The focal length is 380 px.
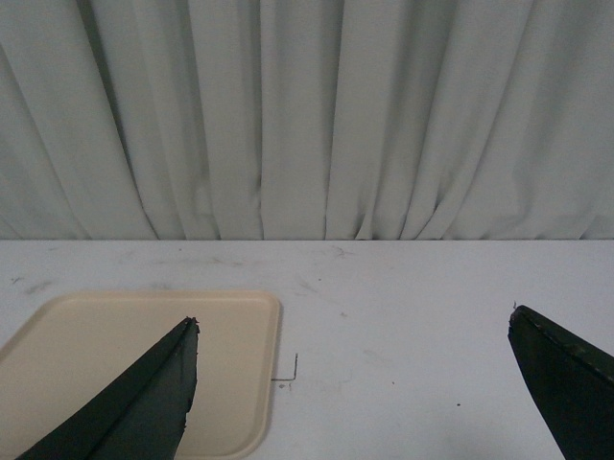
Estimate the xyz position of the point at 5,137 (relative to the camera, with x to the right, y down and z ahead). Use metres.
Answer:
(-0.424, -0.137, 0.530)

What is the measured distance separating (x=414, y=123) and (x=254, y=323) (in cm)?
33.5

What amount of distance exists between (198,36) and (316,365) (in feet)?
1.290

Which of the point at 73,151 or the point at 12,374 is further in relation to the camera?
the point at 73,151

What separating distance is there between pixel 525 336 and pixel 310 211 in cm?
50.9

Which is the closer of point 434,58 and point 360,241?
point 434,58

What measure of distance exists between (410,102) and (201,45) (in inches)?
10.48

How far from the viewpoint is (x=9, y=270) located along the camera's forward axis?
1.884 ft

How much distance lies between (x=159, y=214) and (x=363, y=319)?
35.8cm

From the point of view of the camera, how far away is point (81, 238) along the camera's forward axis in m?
0.643

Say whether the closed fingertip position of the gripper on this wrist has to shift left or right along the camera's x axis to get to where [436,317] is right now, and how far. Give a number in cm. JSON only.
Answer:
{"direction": "right", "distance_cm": 15.2}

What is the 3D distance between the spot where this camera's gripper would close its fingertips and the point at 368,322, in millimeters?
385

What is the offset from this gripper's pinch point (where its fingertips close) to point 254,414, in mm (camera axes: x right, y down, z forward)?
(-58, 149, 262)

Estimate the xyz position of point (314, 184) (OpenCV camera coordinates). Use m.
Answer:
(0.009, -0.074, 0.564)

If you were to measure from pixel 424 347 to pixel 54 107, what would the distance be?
0.550 metres

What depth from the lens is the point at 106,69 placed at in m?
0.486

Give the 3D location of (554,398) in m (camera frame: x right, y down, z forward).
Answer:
(0.054, 0.036, 0.082)

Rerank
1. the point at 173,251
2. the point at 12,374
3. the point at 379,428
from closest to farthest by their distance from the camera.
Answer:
the point at 379,428 → the point at 12,374 → the point at 173,251

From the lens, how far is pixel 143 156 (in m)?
0.544

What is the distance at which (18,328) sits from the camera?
17.77 inches

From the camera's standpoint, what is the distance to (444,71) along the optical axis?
0.455 m

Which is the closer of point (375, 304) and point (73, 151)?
point (375, 304)

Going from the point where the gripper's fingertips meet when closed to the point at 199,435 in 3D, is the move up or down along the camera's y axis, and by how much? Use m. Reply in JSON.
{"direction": "down", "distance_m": 0.161}

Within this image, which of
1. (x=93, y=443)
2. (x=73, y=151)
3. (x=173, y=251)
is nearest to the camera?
(x=93, y=443)

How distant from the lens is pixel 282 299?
1.669 ft

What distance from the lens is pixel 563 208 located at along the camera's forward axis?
0.578 m

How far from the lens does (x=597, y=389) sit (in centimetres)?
7.0
